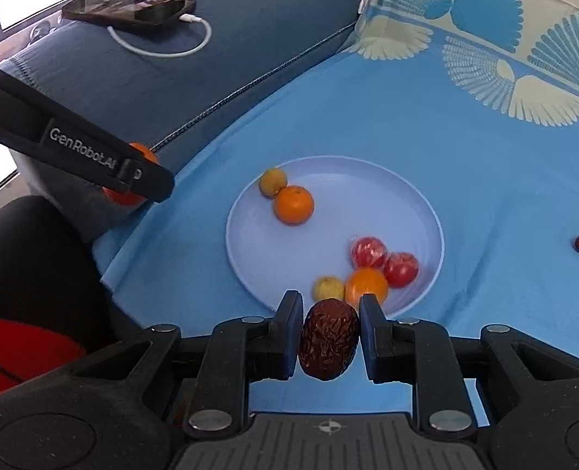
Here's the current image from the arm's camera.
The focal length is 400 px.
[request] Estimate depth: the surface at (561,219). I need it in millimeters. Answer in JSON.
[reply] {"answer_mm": 394}
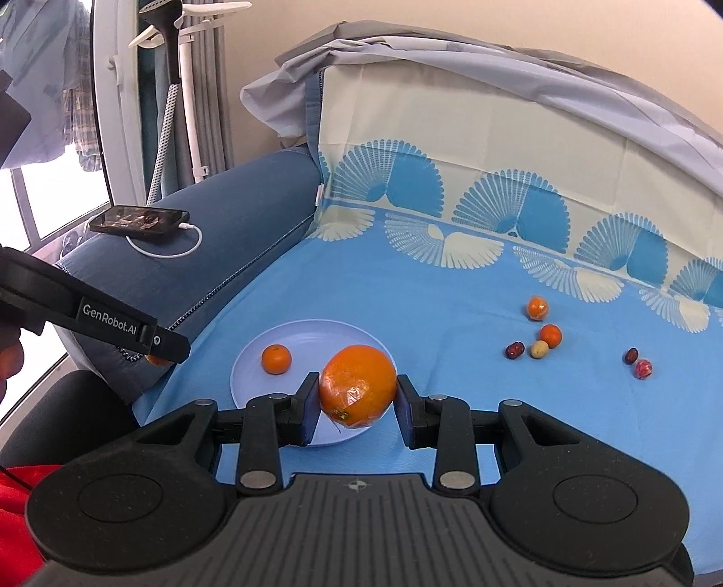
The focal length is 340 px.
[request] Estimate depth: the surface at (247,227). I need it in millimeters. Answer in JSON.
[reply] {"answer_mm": 549}
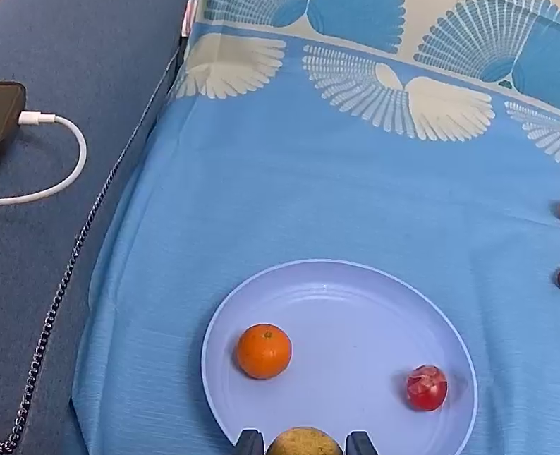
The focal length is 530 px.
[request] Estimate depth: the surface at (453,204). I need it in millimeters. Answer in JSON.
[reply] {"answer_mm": 541}
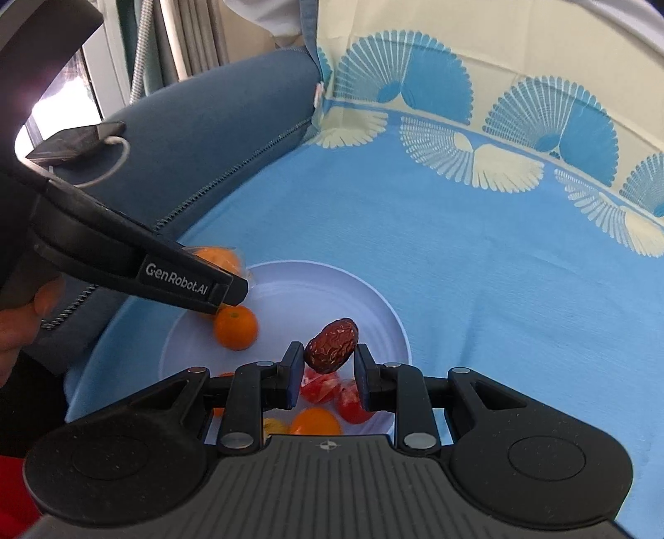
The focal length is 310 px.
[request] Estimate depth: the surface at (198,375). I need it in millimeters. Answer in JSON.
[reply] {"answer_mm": 85}
